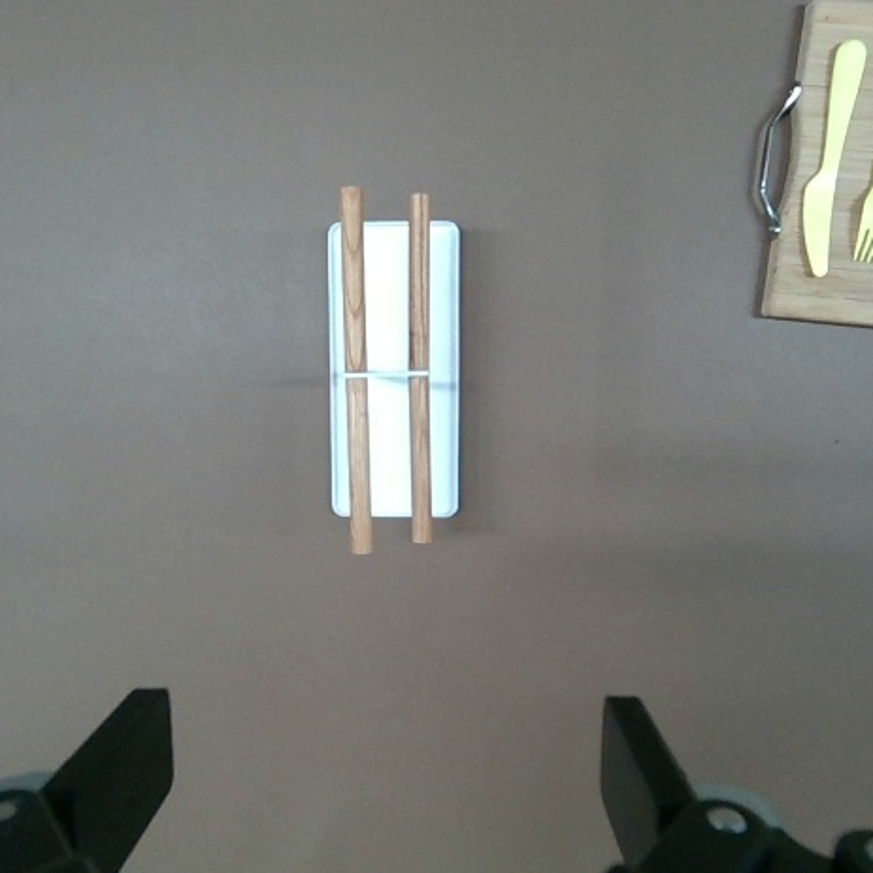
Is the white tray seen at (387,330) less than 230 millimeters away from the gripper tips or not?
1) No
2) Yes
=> 1) No
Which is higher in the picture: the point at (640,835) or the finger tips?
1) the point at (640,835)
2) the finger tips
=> 2) the finger tips
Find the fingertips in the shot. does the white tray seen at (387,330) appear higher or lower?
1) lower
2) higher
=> 2) higher
